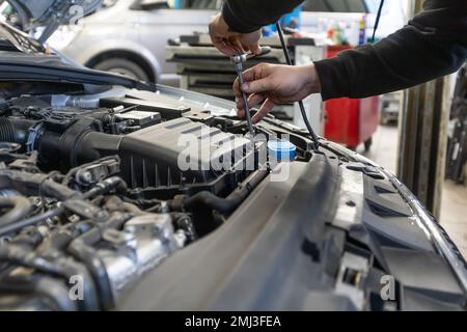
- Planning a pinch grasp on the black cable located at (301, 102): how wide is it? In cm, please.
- Approximately 0.9cm.
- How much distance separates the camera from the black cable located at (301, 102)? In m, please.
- 2.014m or so.
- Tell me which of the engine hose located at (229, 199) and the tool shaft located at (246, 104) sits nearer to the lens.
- It looks like the engine hose is nearer.
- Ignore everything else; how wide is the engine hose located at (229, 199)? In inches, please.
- 1.2in or so.
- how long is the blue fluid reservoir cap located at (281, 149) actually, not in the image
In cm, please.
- Around 7.5cm, longest side.
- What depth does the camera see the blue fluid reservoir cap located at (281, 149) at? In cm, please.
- That's 187.2cm.
